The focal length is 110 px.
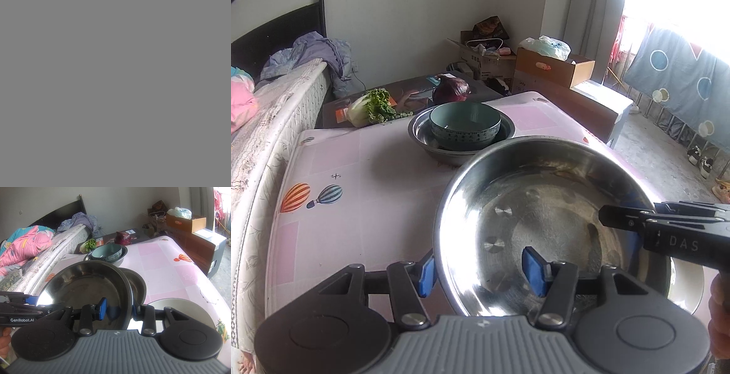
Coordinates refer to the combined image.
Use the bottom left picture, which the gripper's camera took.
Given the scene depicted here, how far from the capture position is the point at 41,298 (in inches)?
6.40

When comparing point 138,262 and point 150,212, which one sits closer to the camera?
point 138,262

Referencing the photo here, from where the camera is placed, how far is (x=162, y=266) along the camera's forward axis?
0.338m

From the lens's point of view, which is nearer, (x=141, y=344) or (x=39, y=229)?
(x=141, y=344)

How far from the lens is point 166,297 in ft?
0.805

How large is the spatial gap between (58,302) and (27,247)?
785mm

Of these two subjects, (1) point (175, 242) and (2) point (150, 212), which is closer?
(1) point (175, 242)

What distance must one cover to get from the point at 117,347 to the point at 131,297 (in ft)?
0.261

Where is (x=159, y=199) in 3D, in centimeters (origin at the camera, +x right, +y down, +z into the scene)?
(69.4, -123.5, 134.3)

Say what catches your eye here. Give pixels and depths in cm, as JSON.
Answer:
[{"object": "bed", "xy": [28, 251], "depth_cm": 63.2}, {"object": "pale round plate", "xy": [190, 308], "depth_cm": 17.2}, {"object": "smaller steel dish", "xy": [137, 283], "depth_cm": 26.3}]

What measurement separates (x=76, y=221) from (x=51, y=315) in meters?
1.550

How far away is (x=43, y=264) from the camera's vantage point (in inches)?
21.96

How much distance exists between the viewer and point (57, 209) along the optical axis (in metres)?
1.449

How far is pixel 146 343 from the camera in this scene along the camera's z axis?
4.6 centimetres

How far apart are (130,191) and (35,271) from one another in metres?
1.736

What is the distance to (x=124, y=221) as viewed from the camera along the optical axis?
168.1cm

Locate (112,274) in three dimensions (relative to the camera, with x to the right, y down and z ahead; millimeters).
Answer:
(-6, -1, 166)

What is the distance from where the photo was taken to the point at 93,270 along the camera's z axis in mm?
191
